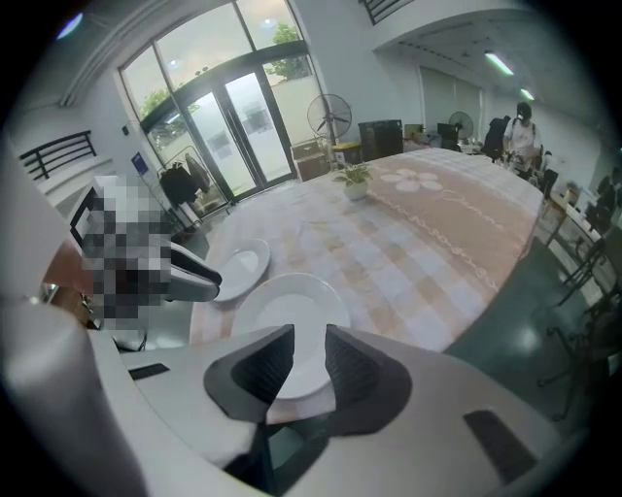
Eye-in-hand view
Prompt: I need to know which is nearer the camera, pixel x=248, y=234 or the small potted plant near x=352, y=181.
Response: Between pixel x=248, y=234 and the small potted plant near x=352, y=181, the one more in the foreground is the small potted plant near x=352, y=181.

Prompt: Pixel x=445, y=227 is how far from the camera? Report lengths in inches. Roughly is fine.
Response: The distance between the lens and pixel x=445, y=227 is 8 inches.

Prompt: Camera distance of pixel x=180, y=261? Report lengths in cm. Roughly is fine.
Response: Seen from the camera, pixel x=180, y=261 lies at a depth of 17 centimeters.

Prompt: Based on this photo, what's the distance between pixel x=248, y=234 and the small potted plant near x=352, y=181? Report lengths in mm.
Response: The Euclidean distance from pixel x=248, y=234 to the small potted plant near x=352, y=181 measures 282 millimeters.

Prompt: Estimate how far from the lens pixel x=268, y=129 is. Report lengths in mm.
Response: Pixel x=268, y=129 sits 2233 millimeters from the camera.

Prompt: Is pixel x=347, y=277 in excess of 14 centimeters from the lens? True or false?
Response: true

